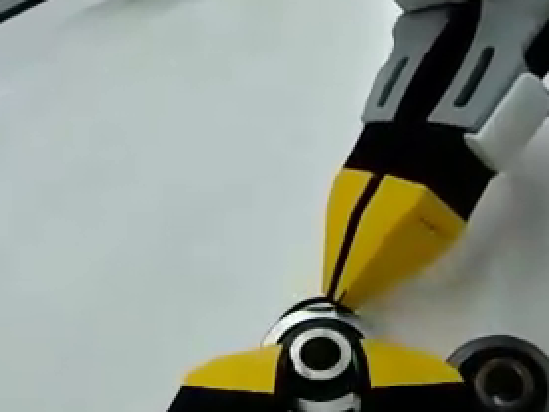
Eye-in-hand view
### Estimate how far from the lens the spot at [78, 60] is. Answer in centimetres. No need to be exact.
46 centimetres

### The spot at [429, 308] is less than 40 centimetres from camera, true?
yes

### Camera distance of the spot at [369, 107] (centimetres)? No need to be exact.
17 centimetres

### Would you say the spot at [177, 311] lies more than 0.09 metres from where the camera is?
yes

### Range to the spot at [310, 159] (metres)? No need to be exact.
0.24 metres

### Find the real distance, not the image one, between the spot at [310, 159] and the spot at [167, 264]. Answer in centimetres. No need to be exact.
10 centimetres

